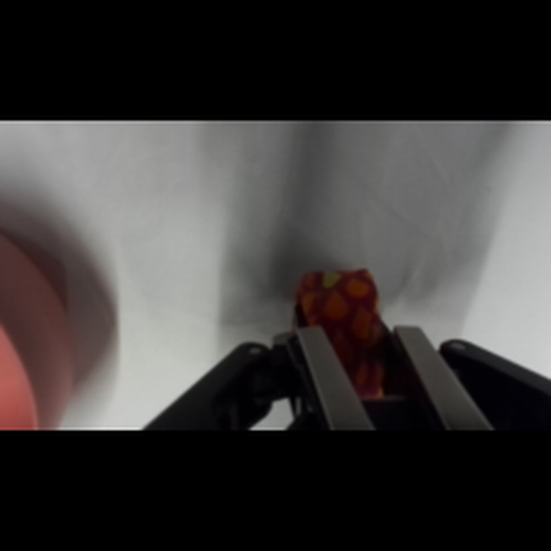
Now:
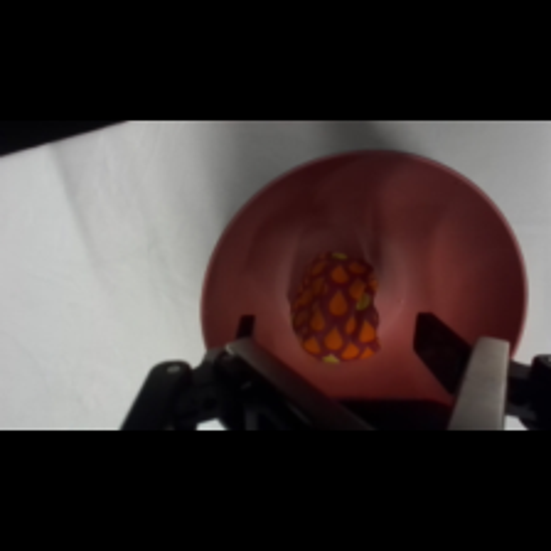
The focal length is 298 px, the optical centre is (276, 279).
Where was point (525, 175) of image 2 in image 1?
[201, 262]
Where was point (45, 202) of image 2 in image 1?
out of view
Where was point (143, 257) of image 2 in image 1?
out of view
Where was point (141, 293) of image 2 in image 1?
out of view
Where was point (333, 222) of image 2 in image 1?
out of view
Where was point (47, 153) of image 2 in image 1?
out of view
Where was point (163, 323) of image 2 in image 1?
out of view
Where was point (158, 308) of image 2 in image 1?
out of view
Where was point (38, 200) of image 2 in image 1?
out of view
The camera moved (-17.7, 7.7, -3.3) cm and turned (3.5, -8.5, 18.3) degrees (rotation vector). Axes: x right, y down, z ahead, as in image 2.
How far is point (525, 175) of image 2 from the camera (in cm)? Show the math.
Same point in image 1: (201, 262)
Lens distortion: small
Corrected for the turn = (201, 262) rotated by (-3.5, 8.5, -18.3) degrees = (247, 297)
Shift in x = 247 − 525 = -278 px
Pixels from centre = 247 − 276 = -29 px
Depth = (focal length × move right − pixels from centre × move ahead) / shift = (298 × (-17.7) − (-29) × (-3.3)) / (-278) = (-5274.6 − 95.7) / (-278) = -5370.3 / (-278) = 19.3 cm
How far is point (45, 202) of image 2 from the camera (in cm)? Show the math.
Same point in image 1: out of view, so can't triangulate
Depth ≈ 21.1 cm
